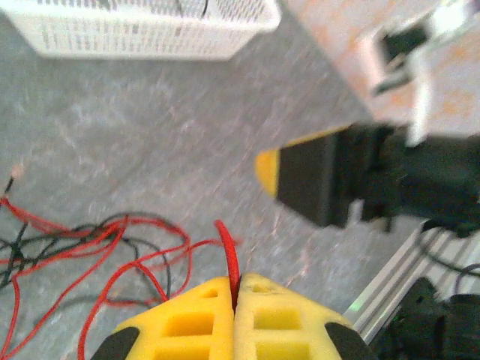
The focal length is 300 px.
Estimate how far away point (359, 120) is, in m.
0.56
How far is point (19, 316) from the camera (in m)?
0.27
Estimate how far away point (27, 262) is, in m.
0.29
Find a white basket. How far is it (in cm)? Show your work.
Location: (110, 29)
Endpoints: (19, 30), (274, 30)
Span in the image = 274 - 19 = 255 px
True span ~ 29.9 cm
Distance from the camera = focal length * true span / span in the image = 300 * 29.9 / 255 = 35.2 cm
